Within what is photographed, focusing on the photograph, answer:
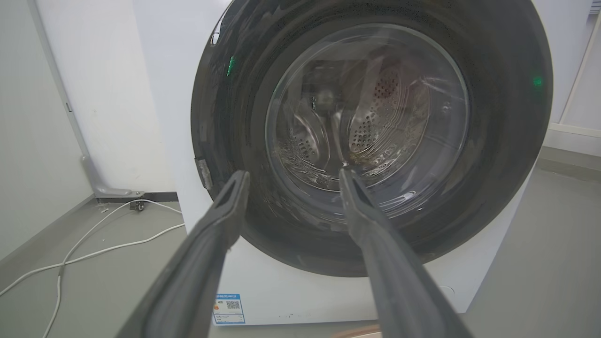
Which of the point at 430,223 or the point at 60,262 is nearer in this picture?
the point at 430,223

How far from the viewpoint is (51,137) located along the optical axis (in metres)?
0.827

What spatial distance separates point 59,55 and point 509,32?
128.0cm

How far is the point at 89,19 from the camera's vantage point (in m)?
0.763

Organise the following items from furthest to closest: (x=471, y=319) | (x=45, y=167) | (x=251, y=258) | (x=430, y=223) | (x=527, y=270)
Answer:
(x=45, y=167)
(x=527, y=270)
(x=471, y=319)
(x=251, y=258)
(x=430, y=223)

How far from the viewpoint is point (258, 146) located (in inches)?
13.64

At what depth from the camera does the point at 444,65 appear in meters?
0.310

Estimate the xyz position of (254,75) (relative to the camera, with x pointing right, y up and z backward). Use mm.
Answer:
(-55, 110, -292)

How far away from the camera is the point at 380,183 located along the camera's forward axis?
0.440 m

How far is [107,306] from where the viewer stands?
0.613 metres

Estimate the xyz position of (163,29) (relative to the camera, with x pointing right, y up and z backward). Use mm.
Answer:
(-165, 164, -280)

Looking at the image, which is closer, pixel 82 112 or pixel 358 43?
pixel 358 43

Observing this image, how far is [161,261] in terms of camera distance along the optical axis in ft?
2.446

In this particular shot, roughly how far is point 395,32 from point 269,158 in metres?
0.244

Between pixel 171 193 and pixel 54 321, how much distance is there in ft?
1.881

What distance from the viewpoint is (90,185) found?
100.7 centimetres

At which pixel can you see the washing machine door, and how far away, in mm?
[497,141], 322 mm

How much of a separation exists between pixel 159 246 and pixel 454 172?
2.995 feet
